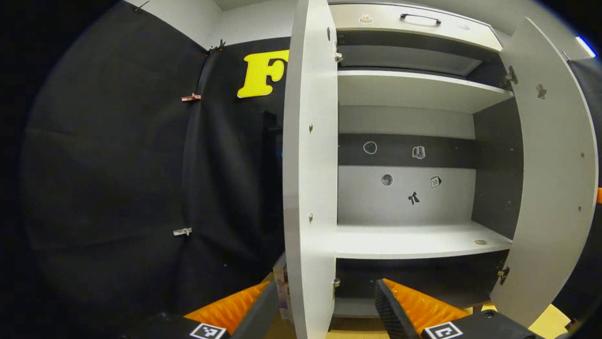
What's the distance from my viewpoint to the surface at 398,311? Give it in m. 0.081 meters
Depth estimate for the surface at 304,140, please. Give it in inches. 7.5 inches
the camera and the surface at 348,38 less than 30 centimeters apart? no
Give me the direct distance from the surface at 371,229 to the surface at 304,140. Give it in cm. 50.3 centimeters
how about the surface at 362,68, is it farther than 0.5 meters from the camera yes
